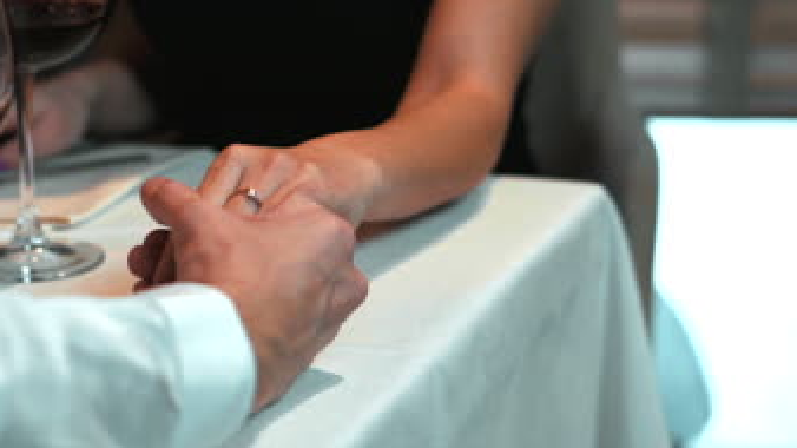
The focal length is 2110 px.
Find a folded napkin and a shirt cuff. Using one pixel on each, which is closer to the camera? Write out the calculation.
Folded napkin: pixel (53, 187), depth: about 122.1 cm
Shirt cuff: pixel (208, 364), depth: about 80.1 cm
Compare the depths: 80.1 < 122.1
Closer: shirt cuff
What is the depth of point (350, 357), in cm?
93.3
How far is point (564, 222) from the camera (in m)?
1.13
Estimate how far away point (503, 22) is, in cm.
127.5
